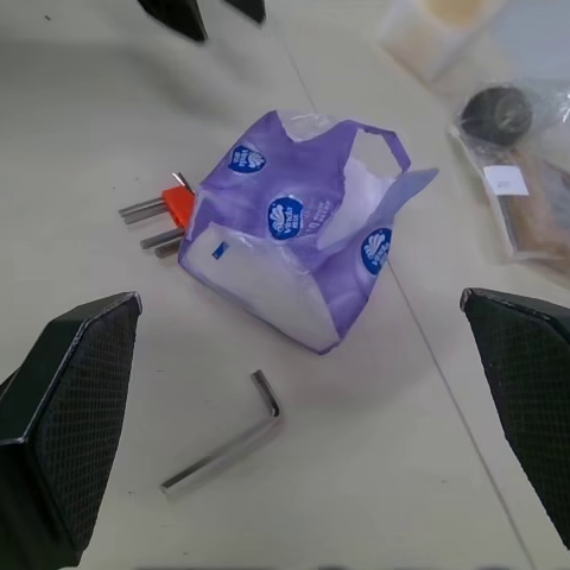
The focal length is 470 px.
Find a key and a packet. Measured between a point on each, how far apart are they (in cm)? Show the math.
Key: pixel (225, 449), depth ≈ 20.4 cm
Packet: pixel (302, 244), depth ≈ 21.8 cm
Difference across the image ≈ 9.7 cm
Depth difference = 21.8 - 20.4 = 1.4 cm
Distance = sqrt(difference across the image^2 + depth difference^2) = sqrt(9.7^2 + 1.4^2) = 9.8 cm
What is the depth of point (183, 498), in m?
0.187
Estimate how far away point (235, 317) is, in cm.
24.6
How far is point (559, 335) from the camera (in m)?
0.071
